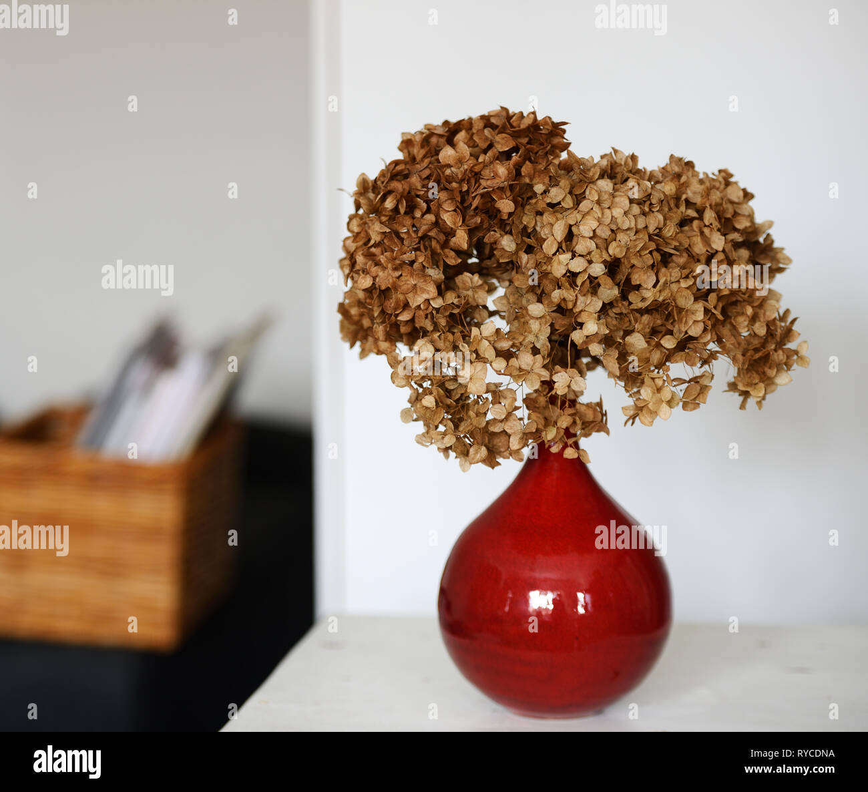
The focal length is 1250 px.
Would the glossy red ceramic vase @ 553,596 make it through a 4 inches-wide passage? Yes or no?
no

Say the depth of the glossy red ceramic vase @ 553,596.
roughly 30.0 inches

